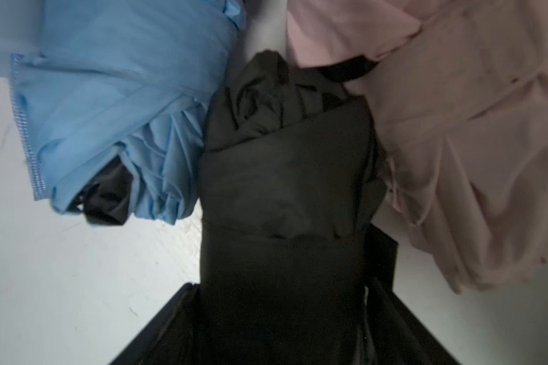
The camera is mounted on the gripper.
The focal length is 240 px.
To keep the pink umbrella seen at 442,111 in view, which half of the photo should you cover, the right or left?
Left
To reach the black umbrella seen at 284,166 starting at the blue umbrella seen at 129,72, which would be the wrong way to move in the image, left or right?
Left
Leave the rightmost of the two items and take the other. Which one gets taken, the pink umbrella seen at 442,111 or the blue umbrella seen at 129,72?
The blue umbrella
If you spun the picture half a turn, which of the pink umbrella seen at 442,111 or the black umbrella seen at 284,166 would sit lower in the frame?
The pink umbrella
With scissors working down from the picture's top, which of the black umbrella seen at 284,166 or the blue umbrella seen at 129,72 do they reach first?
The blue umbrella
